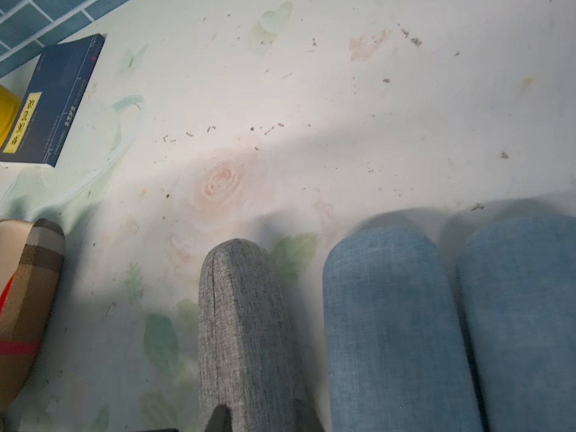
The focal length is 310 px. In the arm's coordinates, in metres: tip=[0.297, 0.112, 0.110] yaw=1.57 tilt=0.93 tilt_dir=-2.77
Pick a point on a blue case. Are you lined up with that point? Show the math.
Blue case: pixel (509, 359)
Spot straight below the gripper: (322, 396)
Error right in the picture ≈ 0.078 m
Error up in the picture ≈ 0.016 m
Picture right, in the arm's axes = (cos(yaw), sin(yaw)) = (cos(1.57), sin(1.57)) = (0.001, 1.000)
Picture up, in the arm's axes = (-sin(yaw), cos(yaw)) = (-1.000, 0.001)
Move = error right × picture right + error up × picture up = 0.078 × (0.001, 1.000) + 0.016 × (-1.000, 0.001) = (-0.016, 0.078) m
Target = tip + move = (0.297, 0.112) + (-0.016, 0.078) = (0.281, 0.190) m
Distance to move = √((-0.016)² + 0.078²) = 0.080 m
Lined up (within 0.02 m)? 0.080 ≥ 0.02, so no
